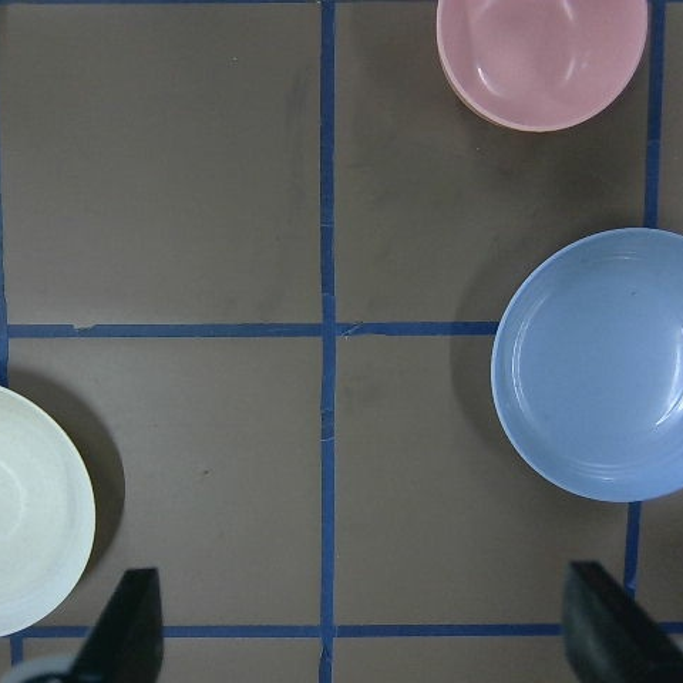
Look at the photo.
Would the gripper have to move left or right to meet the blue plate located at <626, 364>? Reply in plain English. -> The blue plate located at <626, 364> lies to the gripper's right.
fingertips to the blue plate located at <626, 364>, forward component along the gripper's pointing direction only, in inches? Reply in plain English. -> Looking down the gripper's axis, the fingertips are behind the blue plate located at <626, 364> by 13.4 inches.
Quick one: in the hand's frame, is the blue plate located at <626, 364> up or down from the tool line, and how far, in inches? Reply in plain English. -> On the wrist cam picture, the blue plate located at <626, 364> is away from where the fingers aim, vertically, by 0.1 inches up.
